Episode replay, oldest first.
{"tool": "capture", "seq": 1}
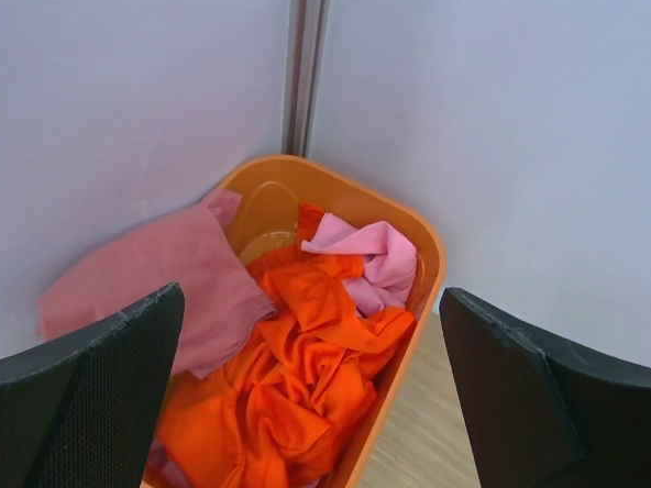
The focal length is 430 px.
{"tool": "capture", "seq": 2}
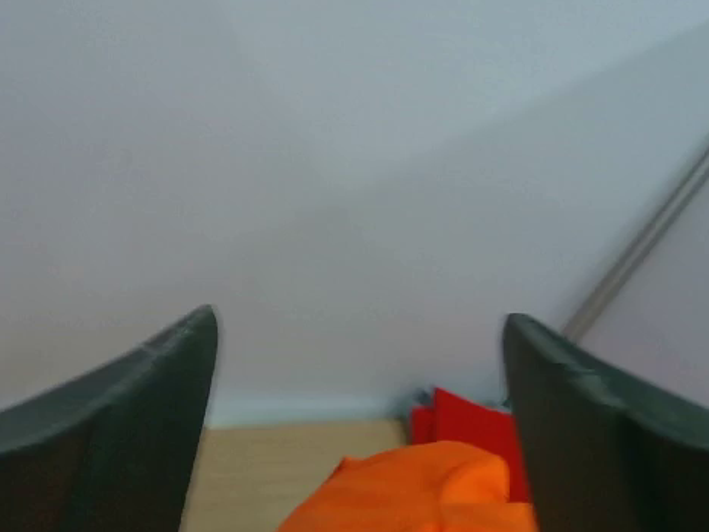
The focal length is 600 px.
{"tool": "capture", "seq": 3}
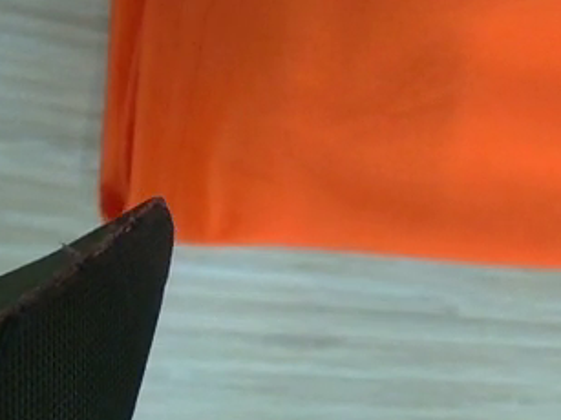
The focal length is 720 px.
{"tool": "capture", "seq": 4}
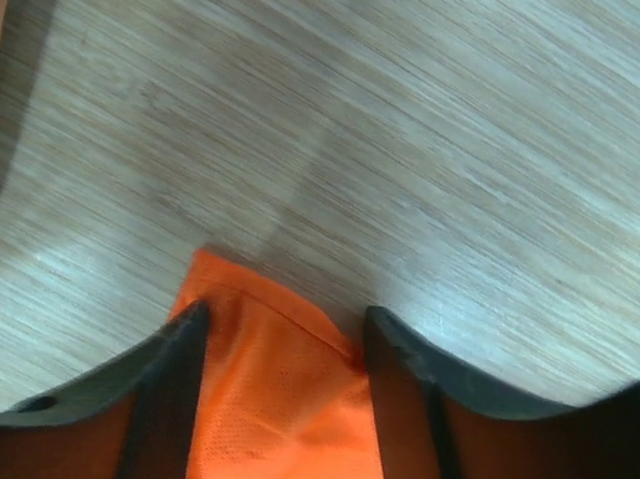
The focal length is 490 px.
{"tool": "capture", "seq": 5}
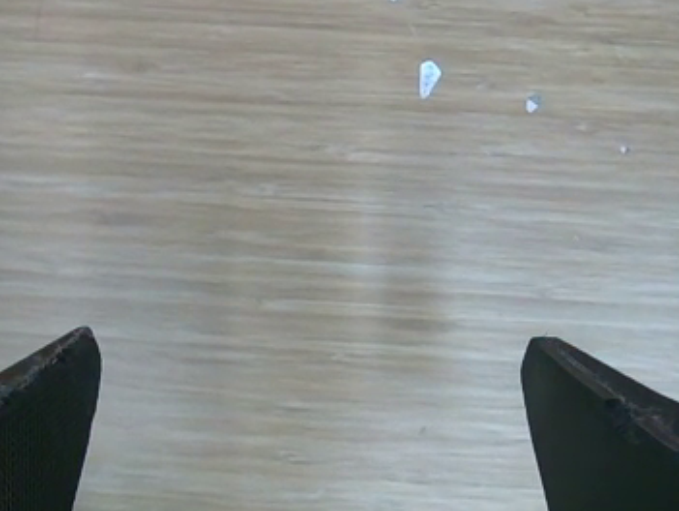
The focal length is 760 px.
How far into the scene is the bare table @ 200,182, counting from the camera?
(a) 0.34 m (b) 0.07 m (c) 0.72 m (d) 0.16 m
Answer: (a) 0.34 m
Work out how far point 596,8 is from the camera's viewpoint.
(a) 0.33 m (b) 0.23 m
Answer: (a) 0.33 m
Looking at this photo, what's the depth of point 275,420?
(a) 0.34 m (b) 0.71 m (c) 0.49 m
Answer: (a) 0.34 m
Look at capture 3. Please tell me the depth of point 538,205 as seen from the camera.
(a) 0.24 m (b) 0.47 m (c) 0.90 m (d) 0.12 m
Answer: (a) 0.24 m
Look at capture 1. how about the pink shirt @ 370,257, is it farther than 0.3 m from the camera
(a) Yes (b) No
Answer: (a) Yes
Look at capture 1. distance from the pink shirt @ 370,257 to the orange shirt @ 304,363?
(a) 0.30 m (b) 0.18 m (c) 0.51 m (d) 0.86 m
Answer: (b) 0.18 m
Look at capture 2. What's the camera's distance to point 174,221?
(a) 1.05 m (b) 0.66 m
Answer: (b) 0.66 m
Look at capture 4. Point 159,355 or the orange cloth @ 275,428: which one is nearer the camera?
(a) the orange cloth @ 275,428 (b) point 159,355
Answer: (b) point 159,355
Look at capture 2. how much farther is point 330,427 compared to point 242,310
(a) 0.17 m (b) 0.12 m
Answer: (a) 0.17 m
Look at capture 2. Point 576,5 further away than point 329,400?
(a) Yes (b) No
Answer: (b) No
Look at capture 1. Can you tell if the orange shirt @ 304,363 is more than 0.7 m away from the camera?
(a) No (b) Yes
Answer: (a) No
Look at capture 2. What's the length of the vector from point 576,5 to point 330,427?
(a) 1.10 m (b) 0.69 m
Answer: (b) 0.69 m
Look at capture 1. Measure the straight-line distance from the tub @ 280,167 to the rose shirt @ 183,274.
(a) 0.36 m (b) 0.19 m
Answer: (b) 0.19 m
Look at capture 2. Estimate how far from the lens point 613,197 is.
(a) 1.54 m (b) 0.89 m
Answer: (b) 0.89 m
